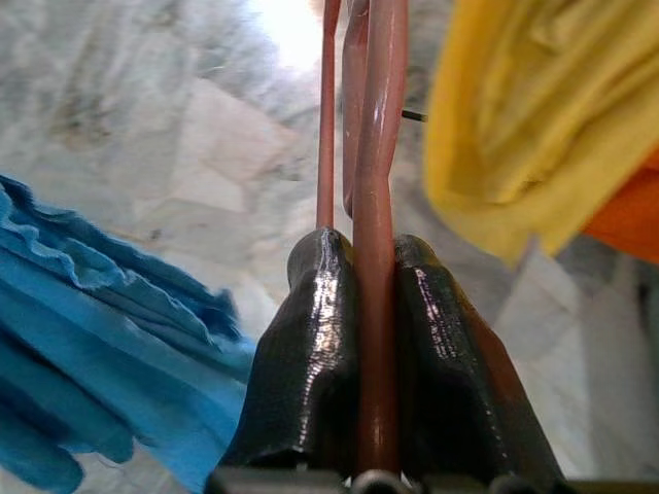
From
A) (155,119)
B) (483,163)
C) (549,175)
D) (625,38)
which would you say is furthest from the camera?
(155,119)

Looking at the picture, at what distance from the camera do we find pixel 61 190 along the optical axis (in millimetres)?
849

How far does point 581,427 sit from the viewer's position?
30.28 inches

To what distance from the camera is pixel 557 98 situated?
0.44m

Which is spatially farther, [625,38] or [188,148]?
[188,148]

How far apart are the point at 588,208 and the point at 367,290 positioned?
51.5 centimetres

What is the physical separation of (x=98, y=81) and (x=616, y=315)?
126.1 cm

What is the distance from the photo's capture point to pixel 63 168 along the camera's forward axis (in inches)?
34.37

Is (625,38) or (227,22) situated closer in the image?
(625,38)

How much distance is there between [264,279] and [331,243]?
2.440 ft

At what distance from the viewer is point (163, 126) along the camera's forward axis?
3.114 ft

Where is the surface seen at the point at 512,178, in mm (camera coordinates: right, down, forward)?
(231, -83, 521)

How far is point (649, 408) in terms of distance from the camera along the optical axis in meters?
0.78

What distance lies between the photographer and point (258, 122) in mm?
984

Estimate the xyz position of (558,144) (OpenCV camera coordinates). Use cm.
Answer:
(25.5, -11.1, 45.8)

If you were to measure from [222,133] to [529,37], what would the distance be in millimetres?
687

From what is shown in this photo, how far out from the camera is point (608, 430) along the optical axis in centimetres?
76.7

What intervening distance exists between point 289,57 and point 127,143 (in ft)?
1.57

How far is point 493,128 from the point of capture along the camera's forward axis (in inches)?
20.92

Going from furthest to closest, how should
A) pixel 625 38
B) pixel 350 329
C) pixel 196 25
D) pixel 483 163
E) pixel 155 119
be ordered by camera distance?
1. pixel 196 25
2. pixel 155 119
3. pixel 483 163
4. pixel 625 38
5. pixel 350 329

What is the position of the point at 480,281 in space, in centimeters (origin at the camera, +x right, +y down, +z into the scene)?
(31.4, 7.6, 85.9)

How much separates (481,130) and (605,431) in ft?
2.04

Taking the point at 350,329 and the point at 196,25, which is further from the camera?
the point at 196,25
